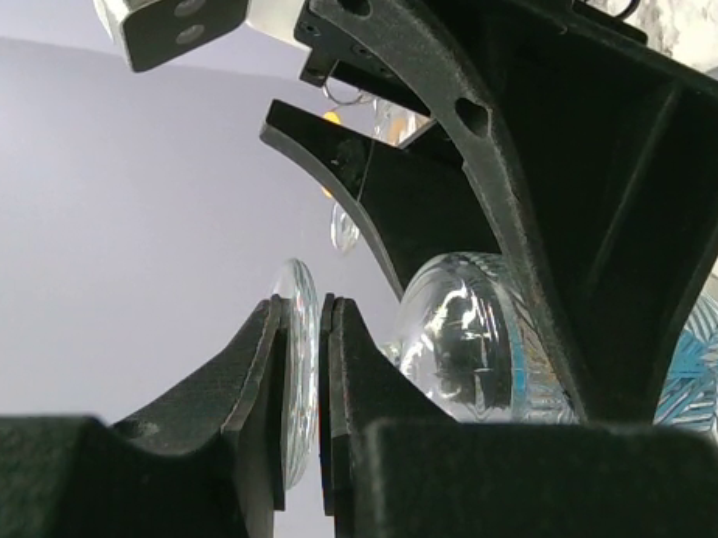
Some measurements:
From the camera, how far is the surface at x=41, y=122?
The depth of the surface at x=41, y=122 is 848 millimetres.
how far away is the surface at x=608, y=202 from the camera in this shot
The distance between the camera and the surface at x=608, y=202 comes out to 137 millimetres.
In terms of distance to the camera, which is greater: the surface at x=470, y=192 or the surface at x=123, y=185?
Of the surface at x=470, y=192 and the surface at x=123, y=185, the camera is farther from the surface at x=123, y=185.
